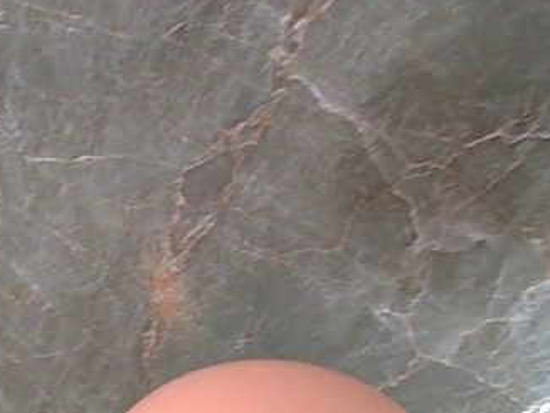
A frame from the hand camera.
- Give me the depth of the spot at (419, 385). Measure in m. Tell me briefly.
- From the viewpoint of this photo, the spot at (419, 385) is 0.131 m away.
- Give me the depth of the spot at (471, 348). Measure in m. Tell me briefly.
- From the viewpoint of this photo, the spot at (471, 348) is 0.123 m away.
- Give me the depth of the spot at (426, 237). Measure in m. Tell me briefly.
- From the viewpoint of this photo, the spot at (426, 237) is 0.119 m away.
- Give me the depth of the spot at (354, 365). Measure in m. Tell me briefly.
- From the viewpoint of this photo, the spot at (354, 365) is 0.137 m away.
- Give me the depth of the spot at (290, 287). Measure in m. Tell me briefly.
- From the viewpoint of this photo, the spot at (290, 287) is 0.136 m away.
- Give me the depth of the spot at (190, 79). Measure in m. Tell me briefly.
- From the viewpoint of this photo, the spot at (190, 79) is 0.128 m away.
